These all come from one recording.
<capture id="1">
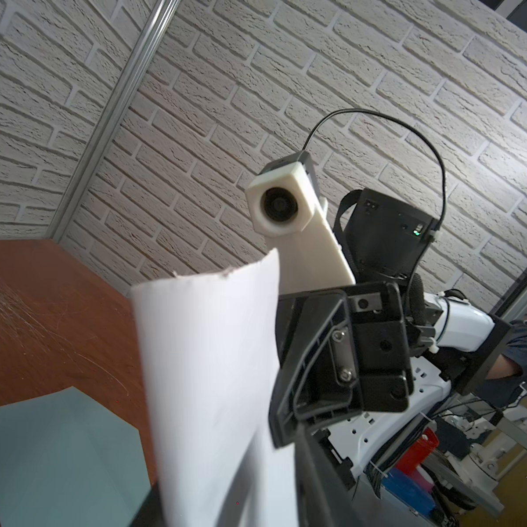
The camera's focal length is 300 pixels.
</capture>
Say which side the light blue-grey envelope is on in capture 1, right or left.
left
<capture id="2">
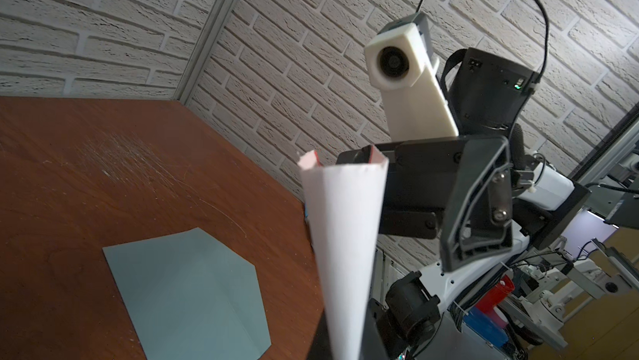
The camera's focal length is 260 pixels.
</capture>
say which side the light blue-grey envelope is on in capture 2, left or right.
left
